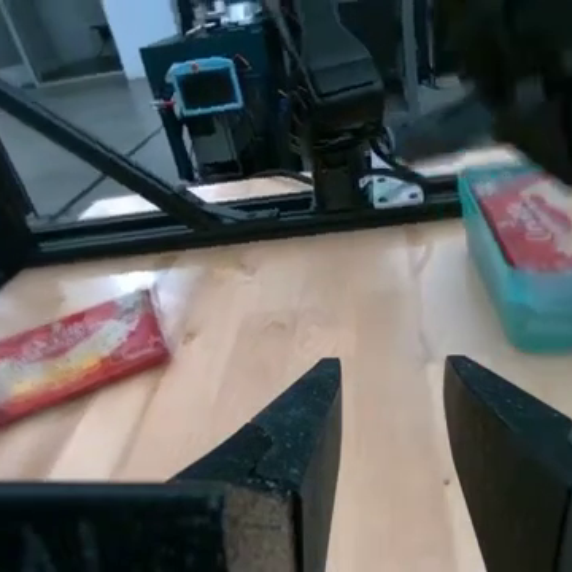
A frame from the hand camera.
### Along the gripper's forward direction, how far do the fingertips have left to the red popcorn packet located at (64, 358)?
9.7 inches

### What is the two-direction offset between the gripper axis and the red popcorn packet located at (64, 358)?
8.6 inches to the left and 5.0 inches down

